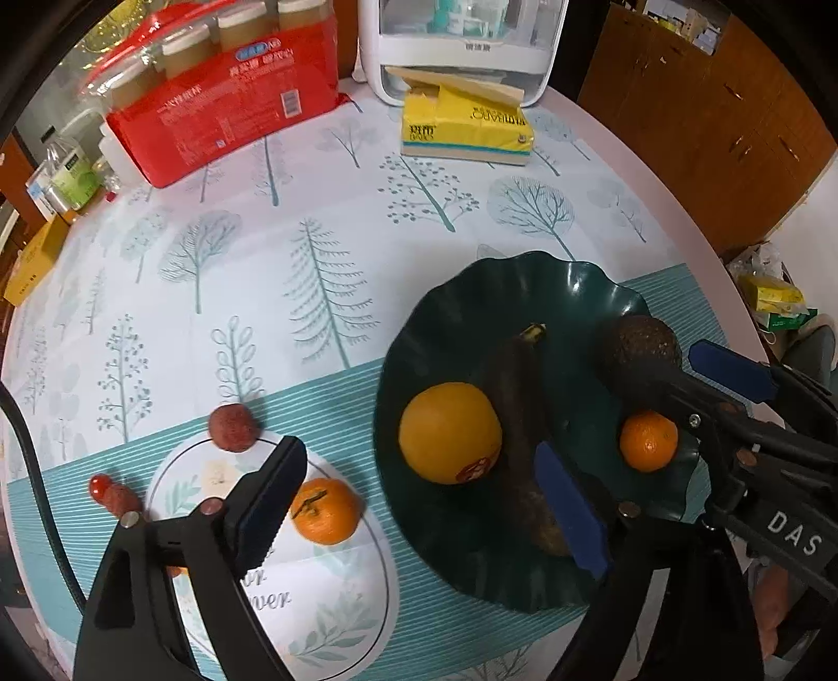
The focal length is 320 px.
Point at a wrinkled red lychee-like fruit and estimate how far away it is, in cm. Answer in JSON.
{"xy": [233, 427], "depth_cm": 16.5}
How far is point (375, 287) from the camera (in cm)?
22.9
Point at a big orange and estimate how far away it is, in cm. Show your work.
Pixel: (449, 432)
Endpoints: (401, 451), (498, 418)
Apparent size = √((498 − 401)² + (451 − 418)²) = 102 px
Real size ≈ 5.0 cm
Depth = focal length × real size ÷ apparent size = 320 × 5.0 ÷ 102 = 15.7 cm
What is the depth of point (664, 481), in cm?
16.6
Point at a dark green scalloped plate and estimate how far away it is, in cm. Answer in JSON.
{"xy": [524, 294], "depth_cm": 21.5}
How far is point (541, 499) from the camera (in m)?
0.148
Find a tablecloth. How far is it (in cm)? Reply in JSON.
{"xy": [315, 252], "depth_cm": 23.9}
